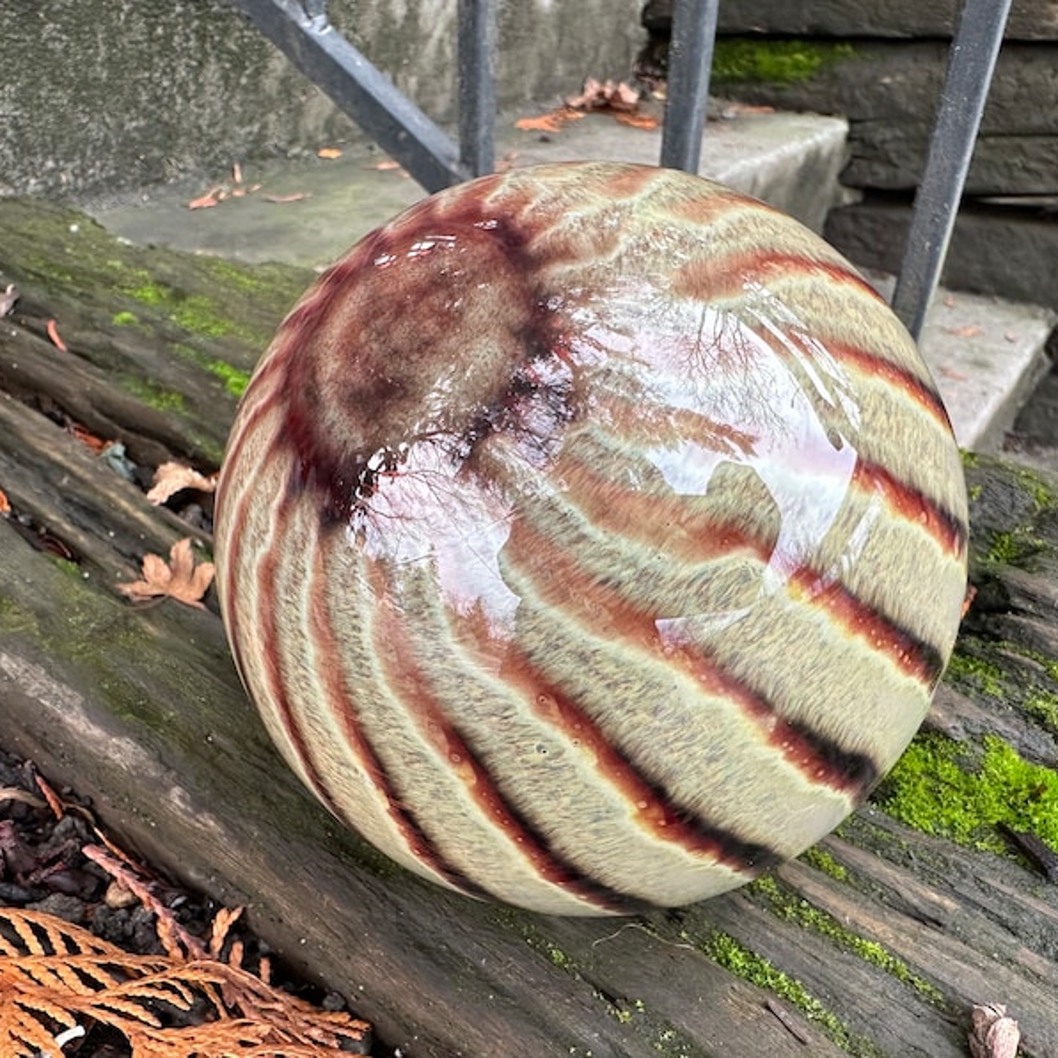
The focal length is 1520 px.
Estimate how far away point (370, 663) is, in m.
0.36
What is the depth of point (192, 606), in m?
0.53
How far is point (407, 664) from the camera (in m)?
0.36
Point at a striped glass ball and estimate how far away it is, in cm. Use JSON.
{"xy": [590, 536], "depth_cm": 34.7}
